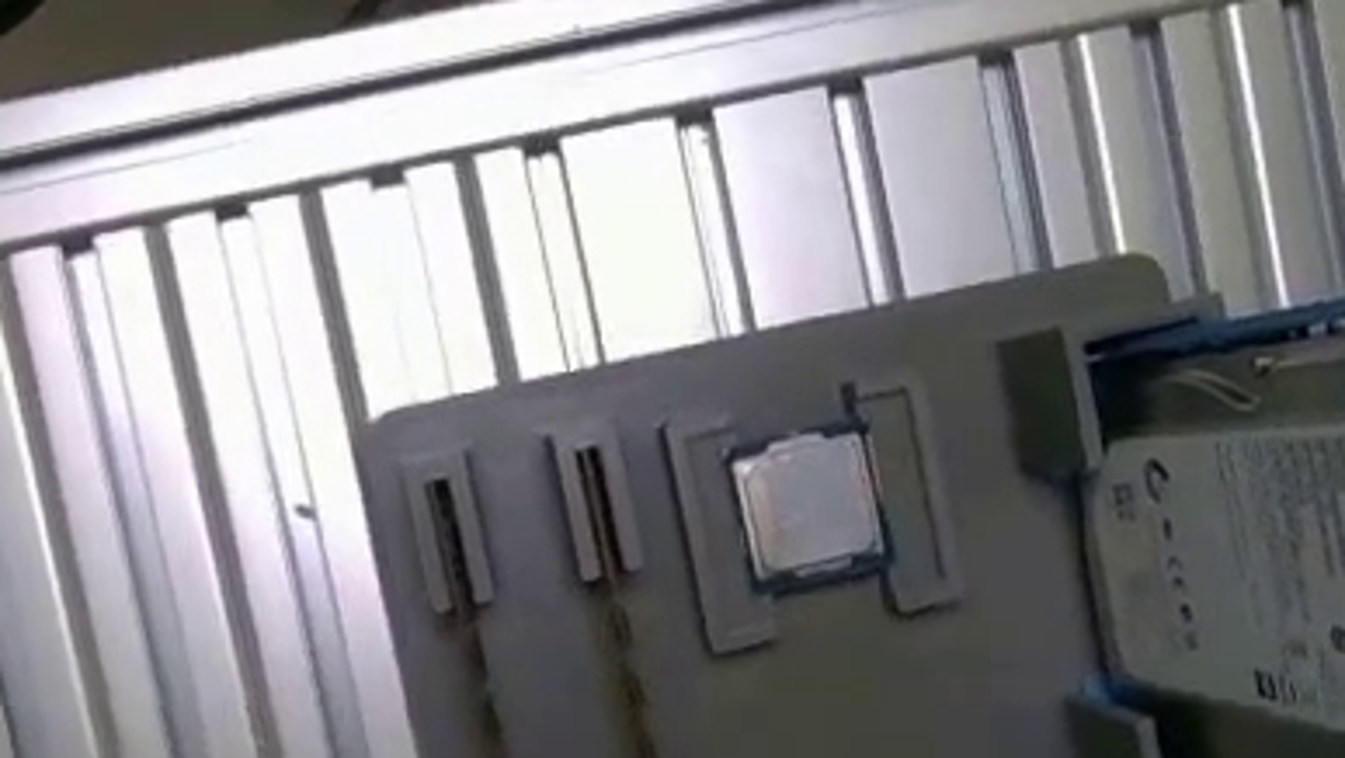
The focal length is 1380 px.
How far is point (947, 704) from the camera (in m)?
0.348
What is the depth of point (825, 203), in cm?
34.7
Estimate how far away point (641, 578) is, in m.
0.342
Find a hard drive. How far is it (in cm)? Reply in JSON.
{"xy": [1325, 592], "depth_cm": 25.4}
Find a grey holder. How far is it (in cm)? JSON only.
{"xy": [908, 714], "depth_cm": 34.8}
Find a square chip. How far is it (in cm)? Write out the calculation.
Position in the image: (801, 505)
Edges: (794, 435), (822, 575)
Size in pixels = √((822 - 794)² + (575 - 435)²) = 143 px
Actual size ≈ 3.5 cm
Depth = focal length × actual size / size in pixels = 1380 × 3.5 / 143 = 33.8 cm
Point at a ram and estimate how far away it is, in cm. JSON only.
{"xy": [644, 742], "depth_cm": 34.4}
